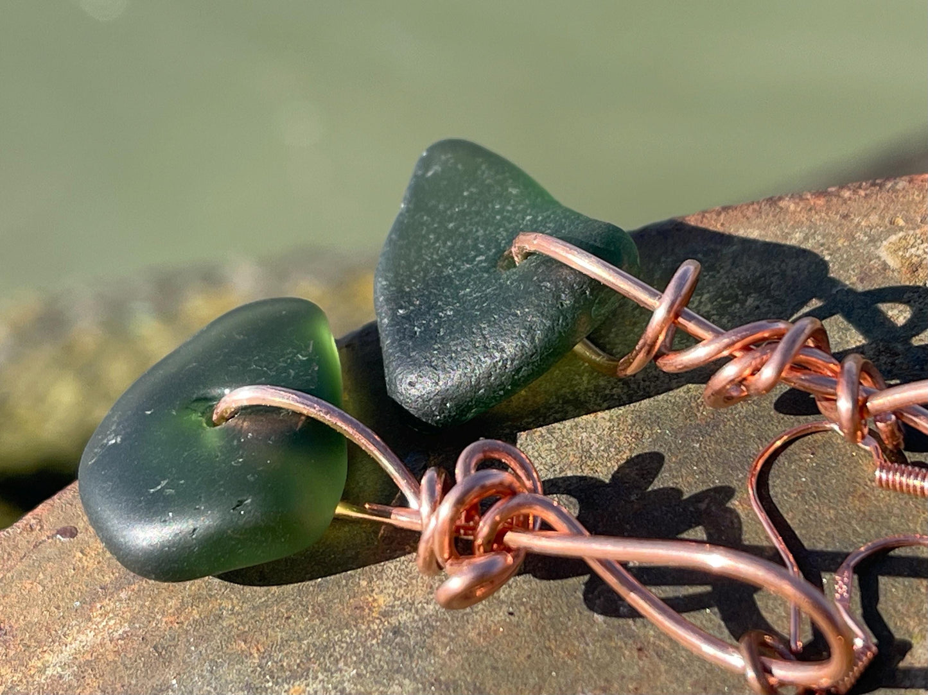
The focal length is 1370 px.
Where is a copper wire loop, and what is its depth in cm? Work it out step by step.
Position in the image: (566, 539)
Opposite edges: (218, 405), (849, 665)
Size in pixels = sqrt((849 - 218)**2 + (665 - 405)**2) = 682 px
True size ~ 2.8 cm
Depth = focal length * true size / size in pixels = 1370 * 2.8 / 682 = 5.6 cm
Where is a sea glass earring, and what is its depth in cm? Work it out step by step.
Position in the image: (225, 468)
Opposite edges: (122, 562), (325, 320)
Size in pixels = sqrt((325 - 122)**2 + (562 - 320)**2) = 316 px
True size ~ 1.4 cm
Depth = focal length * true size / size in pixels = 1370 * 1.4 / 316 = 6.1 cm
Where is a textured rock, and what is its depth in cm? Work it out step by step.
Position in the image: (474, 291)
Opposite edges: (438, 424), (516, 168)
Size in pixels = sqrt((516 - 438)**2 + (424 - 168)**2) = 268 px
True size ~ 1.3 cm
Depth = focal length * true size / size in pixels = 1370 * 1.3 / 268 = 6.6 cm
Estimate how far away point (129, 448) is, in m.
0.062
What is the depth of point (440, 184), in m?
0.072
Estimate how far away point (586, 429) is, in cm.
6.6
